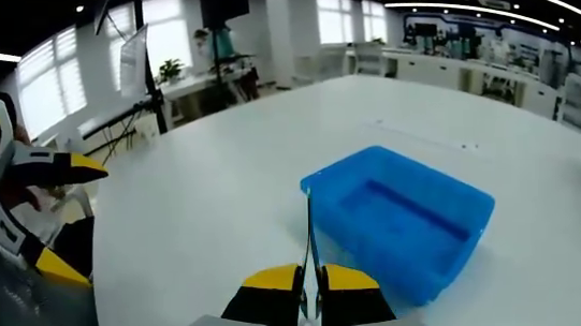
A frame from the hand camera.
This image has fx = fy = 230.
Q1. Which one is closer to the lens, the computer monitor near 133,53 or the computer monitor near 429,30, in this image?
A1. The computer monitor near 133,53 is nearer.

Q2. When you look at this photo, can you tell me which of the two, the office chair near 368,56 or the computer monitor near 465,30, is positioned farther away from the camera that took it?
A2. The computer monitor is further.

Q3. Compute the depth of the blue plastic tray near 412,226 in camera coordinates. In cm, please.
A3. It's about 21.7 cm away.

